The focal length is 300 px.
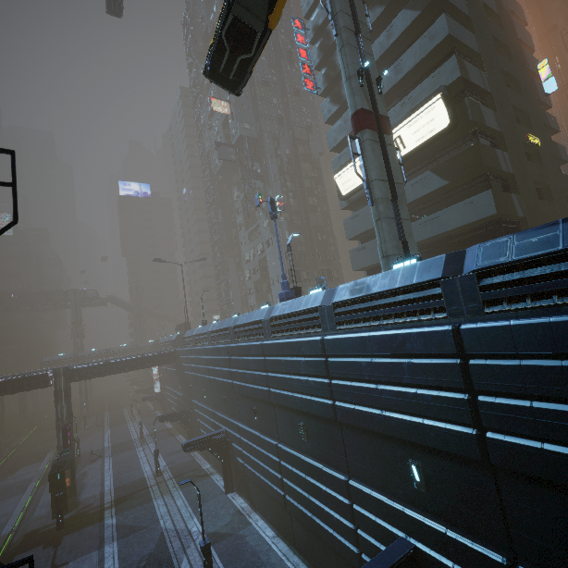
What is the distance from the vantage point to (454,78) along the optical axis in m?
19.0

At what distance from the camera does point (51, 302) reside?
71861 mm

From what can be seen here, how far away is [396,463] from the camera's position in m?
10.4

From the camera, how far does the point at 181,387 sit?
39.4 metres

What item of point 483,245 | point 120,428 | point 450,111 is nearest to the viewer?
point 483,245

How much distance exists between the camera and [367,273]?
2762cm

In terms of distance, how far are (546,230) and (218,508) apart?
26012 mm

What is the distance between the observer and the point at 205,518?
20969mm

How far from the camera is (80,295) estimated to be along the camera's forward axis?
73.9 m

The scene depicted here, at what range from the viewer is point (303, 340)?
14410 millimetres

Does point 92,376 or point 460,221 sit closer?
point 460,221

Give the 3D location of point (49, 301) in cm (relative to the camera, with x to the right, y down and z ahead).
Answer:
(-5770, 429, 7173)

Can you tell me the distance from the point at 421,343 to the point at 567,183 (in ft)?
91.1

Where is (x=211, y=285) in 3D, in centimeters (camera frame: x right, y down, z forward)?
(-1849, 45, 7477)

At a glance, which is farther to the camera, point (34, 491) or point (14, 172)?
point (34, 491)

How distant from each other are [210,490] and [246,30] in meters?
30.3

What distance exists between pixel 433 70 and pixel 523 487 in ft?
82.0

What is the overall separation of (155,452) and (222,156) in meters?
39.9

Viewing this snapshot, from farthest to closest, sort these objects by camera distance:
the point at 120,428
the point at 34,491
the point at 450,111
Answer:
the point at 120,428 > the point at 34,491 > the point at 450,111

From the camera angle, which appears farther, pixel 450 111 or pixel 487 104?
pixel 487 104

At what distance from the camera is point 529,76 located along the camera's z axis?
26242 mm

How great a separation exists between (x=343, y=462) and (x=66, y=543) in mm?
22367

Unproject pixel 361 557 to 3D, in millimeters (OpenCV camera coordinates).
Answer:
(3172, 11283, 12069)
